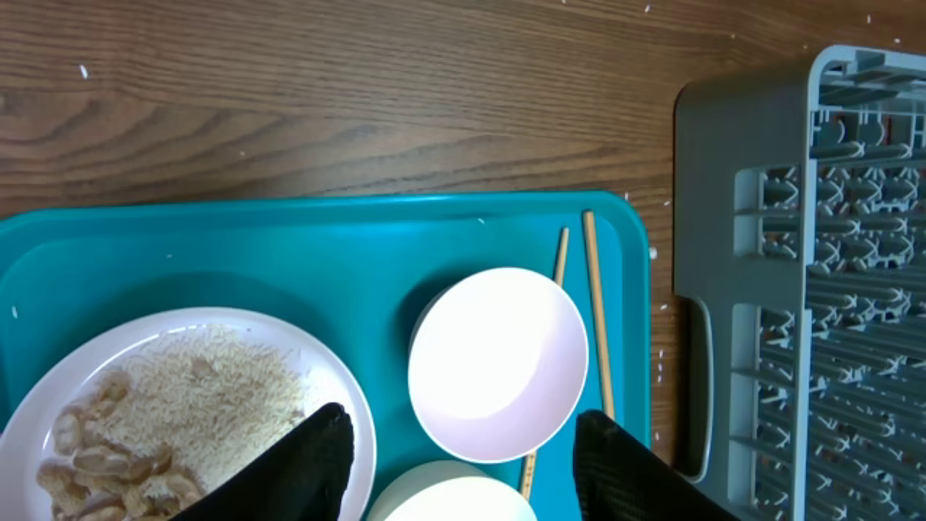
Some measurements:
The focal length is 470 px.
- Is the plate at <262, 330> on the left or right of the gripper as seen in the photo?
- Left.
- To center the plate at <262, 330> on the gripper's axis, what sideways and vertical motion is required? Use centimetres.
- Left: 11.7 centimetres and down: 8.4 centimetres.
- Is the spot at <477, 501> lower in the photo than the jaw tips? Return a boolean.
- True.
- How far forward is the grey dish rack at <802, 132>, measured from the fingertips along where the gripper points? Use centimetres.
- 22.4 centimetres.
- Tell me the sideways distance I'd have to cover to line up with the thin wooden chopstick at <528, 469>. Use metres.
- Right: 0.048 metres.
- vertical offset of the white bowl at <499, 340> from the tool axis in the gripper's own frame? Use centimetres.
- Down: 12.2 centimetres.
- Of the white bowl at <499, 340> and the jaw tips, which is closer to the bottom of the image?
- The jaw tips.
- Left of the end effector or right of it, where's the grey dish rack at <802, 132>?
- Right.
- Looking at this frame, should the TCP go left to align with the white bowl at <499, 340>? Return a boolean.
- False
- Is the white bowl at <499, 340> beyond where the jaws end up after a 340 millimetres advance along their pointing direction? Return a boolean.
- False
